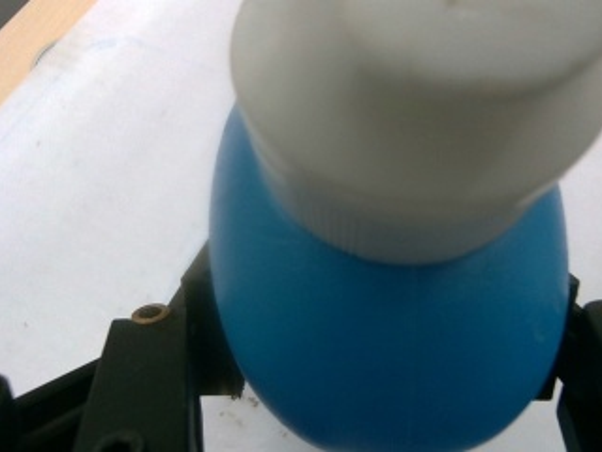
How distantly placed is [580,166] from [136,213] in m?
0.271

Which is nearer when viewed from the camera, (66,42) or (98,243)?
(98,243)

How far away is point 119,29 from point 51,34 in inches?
3.33

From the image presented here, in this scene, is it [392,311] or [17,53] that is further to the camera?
[17,53]

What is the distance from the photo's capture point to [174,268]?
24.4cm

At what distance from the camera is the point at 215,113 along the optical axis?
28.2cm

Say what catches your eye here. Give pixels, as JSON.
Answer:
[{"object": "white cap", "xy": [429, 123]}]

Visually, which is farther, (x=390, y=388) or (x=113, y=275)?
(x=113, y=275)

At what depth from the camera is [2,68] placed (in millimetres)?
357

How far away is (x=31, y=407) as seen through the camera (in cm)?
6.5

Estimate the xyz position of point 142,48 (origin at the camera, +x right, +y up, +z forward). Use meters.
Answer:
(-0.120, 0.135, 0.315)

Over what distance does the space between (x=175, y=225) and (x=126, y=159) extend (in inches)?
2.51

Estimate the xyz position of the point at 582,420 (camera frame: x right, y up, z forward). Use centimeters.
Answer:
(4.9, -3.4, 6.8)

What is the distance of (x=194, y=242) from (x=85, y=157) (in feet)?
0.348

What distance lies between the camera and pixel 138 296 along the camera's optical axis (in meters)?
0.241

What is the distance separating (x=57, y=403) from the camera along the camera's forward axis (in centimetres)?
6.7

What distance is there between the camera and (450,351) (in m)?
0.059

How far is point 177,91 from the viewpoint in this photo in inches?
11.58
